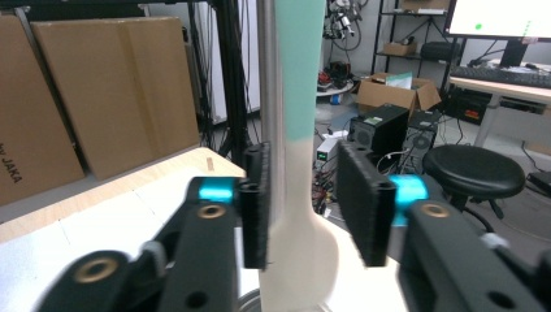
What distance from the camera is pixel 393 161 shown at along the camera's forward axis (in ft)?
5.37

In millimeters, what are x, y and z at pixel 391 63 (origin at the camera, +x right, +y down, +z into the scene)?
(1211, -966, 2898)

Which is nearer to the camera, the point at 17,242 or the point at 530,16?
the point at 17,242

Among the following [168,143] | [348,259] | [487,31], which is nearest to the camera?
[348,259]

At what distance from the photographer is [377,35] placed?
2832mm

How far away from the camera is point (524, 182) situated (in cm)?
88.8

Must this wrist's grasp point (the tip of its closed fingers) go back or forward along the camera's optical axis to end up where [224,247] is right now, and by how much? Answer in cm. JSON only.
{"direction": "back", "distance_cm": 5.8}

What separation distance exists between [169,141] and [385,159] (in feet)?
4.67

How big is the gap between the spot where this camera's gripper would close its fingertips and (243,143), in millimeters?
1412

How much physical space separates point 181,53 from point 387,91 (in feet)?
5.42

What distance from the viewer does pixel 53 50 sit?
138.2 cm

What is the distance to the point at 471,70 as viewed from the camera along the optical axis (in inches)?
48.40

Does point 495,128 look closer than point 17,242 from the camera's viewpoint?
No

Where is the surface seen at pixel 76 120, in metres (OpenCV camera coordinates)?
(-1.093, -0.200, 1.541)

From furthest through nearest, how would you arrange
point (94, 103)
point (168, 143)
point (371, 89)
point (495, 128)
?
point (371, 89) → point (168, 143) → point (94, 103) → point (495, 128)

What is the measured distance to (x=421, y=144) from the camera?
1.49 metres

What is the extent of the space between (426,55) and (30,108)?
2859mm

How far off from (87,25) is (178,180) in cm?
135.4

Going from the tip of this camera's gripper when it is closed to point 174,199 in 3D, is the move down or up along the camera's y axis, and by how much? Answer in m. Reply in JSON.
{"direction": "down", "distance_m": 0.073}

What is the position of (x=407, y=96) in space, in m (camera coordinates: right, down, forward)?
(1.051, -0.472, 2.220)

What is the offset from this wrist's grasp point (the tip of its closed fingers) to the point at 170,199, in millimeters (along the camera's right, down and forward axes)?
(-206, 73, 423)

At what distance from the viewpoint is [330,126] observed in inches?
93.41

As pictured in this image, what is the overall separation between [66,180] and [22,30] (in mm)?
811

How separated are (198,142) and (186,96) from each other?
0.36m

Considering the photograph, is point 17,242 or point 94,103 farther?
point 94,103

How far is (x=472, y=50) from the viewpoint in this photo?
7.571 ft

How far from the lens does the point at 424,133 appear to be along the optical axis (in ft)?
4.82
